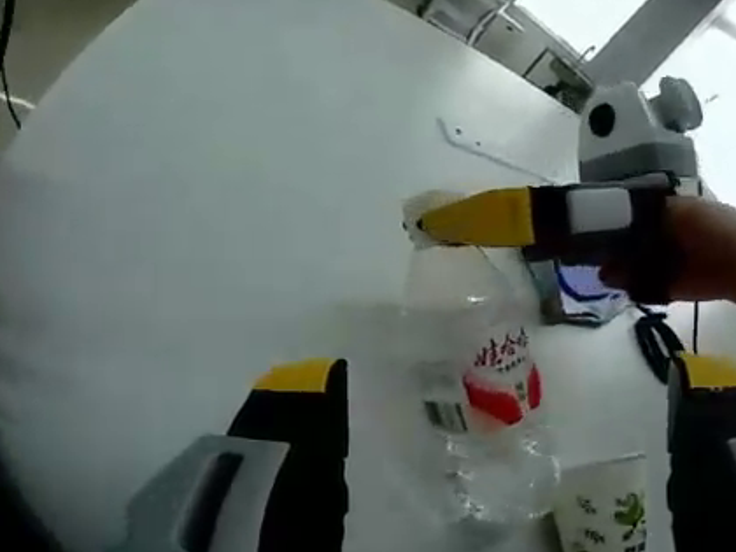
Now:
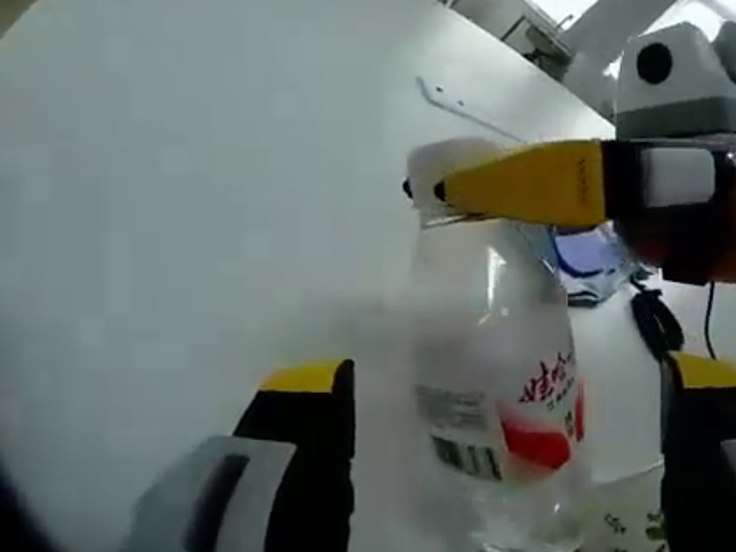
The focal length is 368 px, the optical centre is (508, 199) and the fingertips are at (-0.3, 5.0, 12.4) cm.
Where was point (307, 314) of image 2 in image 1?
[324, 316]
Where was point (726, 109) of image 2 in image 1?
[656, 153]
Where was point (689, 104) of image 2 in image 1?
[627, 151]
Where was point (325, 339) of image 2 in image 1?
[338, 334]
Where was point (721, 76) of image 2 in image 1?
[656, 126]
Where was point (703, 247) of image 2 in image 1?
[658, 271]
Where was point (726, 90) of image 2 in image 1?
[660, 137]
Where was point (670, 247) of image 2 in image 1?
[629, 272]
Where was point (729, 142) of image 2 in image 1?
[658, 180]
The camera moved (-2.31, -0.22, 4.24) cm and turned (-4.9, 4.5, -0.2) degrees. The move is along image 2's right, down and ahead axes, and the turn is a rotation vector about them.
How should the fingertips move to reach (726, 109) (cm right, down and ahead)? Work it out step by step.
Match in image 1: (656, 153)
Lens distortion: too large to triangulate
Depth ≈ 15.5 cm
Right of the camera ≈ 10.7 cm
Down from the camera ≈ -4.4 cm
From the fingertips = (right, down, depth) − fingertips = (10.7, -4.4, 15.5) − (-0.3, 5.0, 12.4) = (11.0, -9.4, 3.1) cm
Would closing now pinch that exact spot? no
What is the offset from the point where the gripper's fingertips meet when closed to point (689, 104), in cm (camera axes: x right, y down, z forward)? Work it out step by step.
Match in image 1: (627, 151)
Lens distortion: too large to triangulate
Depth ≈ 16.3 cm
Right of the camera ≈ 9.0 cm
Down from the camera ≈ -4.7 cm
From the fingertips = (right, down, depth) − fingertips = (9.0, -4.7, 16.3) − (-0.3, 5.0, 12.4) = (9.3, -9.7, 3.9) cm
Would closing now pinch that exact spot? no
